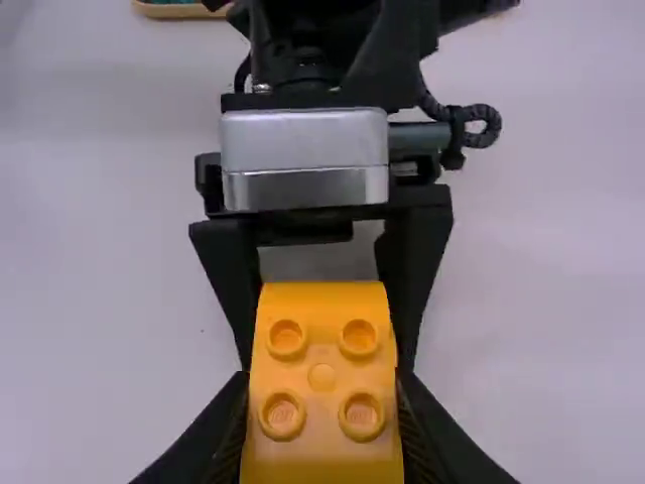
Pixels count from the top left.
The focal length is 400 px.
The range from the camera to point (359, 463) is 0.079 metres.
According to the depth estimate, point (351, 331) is 0.095 metres from the camera.
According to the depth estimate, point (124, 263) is 0.224 metres from the camera.
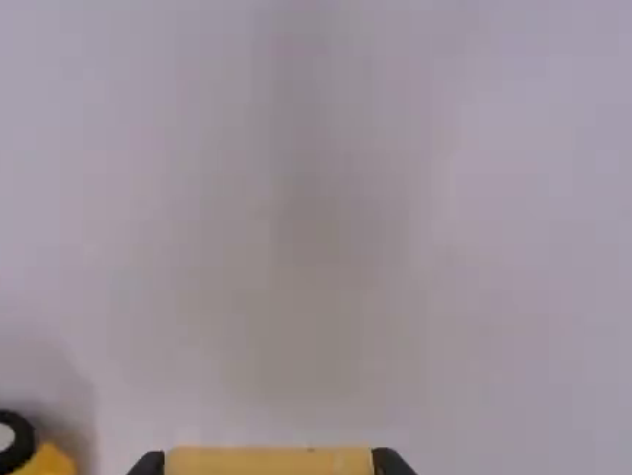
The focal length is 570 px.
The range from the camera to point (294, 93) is 0.132 metres.
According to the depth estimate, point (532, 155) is 0.140 metres from the camera.
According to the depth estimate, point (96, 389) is 0.149 metres from the camera.
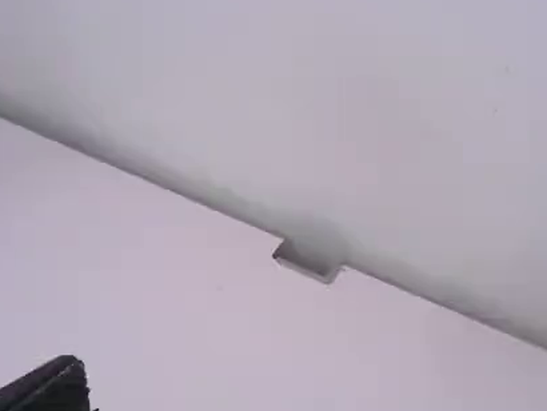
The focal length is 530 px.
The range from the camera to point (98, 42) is 0.547 metres.
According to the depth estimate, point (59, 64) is 0.596 metres from the camera.
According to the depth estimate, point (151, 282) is 0.485 metres from the camera.
